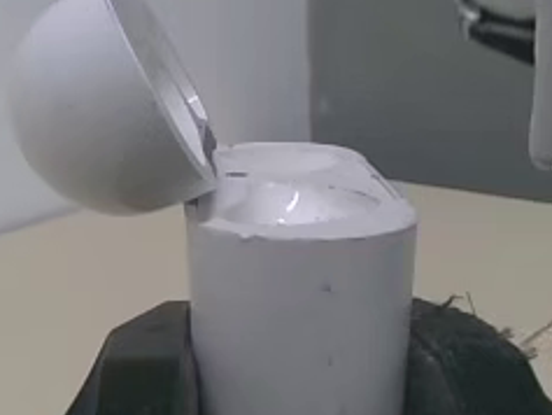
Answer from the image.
required jaw opening for the lid: 0.7 inches
